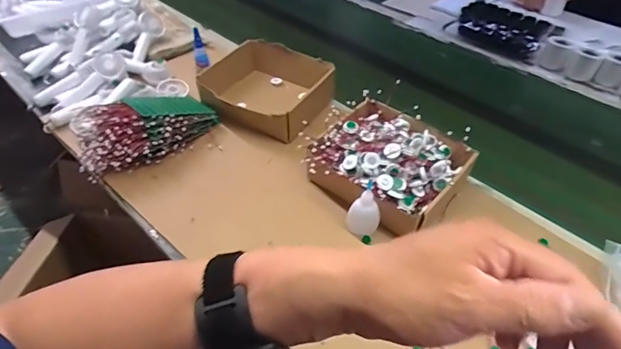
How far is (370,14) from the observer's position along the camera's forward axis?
3.714 feet

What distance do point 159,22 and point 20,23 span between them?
367mm

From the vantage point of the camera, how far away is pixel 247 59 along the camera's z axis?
2.747ft

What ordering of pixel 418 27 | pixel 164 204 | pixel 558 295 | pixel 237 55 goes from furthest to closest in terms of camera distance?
1. pixel 418 27
2. pixel 237 55
3. pixel 164 204
4. pixel 558 295

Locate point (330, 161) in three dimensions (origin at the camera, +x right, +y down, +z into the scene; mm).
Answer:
(29, -19, 611)

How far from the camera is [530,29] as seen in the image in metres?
0.956

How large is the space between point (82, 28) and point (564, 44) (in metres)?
1.054

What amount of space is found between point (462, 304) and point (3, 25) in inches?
47.42

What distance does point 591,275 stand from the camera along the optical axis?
0.537 metres

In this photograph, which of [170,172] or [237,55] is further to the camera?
[237,55]

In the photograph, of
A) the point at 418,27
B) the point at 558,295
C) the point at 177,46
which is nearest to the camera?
the point at 558,295

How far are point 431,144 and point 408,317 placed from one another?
1.545ft

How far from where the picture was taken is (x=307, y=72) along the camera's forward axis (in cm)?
79.7

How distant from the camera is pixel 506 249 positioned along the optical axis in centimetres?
21.1

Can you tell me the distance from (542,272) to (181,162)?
0.606 metres

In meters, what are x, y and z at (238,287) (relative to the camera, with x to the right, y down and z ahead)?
(-0.043, 0.068, 0.241)

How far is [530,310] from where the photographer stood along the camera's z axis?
188 mm

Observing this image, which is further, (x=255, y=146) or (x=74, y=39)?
(x=74, y=39)

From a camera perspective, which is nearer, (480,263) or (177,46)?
(480,263)

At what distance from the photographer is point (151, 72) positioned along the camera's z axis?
832 millimetres

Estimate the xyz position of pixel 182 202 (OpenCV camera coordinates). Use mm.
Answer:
(-201, 44, 637)

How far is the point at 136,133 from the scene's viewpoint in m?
0.649

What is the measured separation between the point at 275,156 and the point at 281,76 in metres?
0.204
